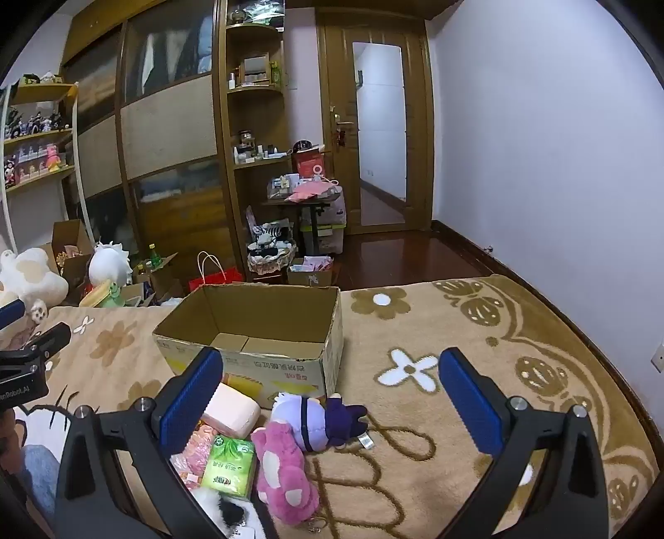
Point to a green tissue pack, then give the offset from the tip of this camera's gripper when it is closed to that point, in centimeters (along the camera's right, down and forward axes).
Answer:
(228, 464), offset (-11.3, 17.1, 7.7)

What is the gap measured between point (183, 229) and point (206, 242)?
0.607ft

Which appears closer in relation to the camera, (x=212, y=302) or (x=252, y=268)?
(x=212, y=302)

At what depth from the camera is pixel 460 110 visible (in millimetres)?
1423

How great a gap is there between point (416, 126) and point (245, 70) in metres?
1.373

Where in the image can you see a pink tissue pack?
[233,411]

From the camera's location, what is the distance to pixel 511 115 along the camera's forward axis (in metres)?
0.965

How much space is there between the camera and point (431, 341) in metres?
0.389

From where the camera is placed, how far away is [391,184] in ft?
6.593

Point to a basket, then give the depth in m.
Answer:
[270, 253], 1.364 m

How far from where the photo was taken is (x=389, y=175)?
6.444ft

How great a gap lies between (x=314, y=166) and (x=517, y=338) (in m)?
1.632

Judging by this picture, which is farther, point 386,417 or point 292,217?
point 292,217

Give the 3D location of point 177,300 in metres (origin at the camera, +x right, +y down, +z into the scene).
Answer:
(-0.694, 0.112, 1.005)

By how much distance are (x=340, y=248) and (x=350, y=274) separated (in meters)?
0.265

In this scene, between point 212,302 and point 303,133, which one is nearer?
point 212,302

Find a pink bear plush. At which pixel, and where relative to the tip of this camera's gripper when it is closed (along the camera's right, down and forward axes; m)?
[286,473], offset (-0.042, 0.146, 0.053)

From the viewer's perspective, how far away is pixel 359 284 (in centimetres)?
147.1

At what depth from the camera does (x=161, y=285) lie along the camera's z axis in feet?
3.576

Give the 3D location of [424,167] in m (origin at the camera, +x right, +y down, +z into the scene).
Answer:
(0.785, -0.909, 1.915)

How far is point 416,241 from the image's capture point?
204.3 cm
